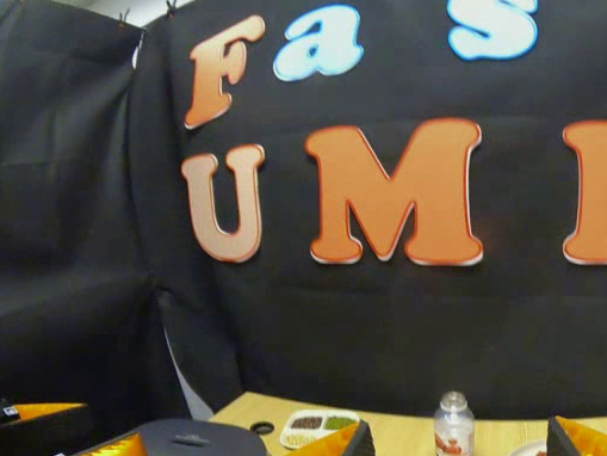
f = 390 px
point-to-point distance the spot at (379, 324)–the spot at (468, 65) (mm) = 594
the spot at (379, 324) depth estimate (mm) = 731
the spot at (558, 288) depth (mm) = 546
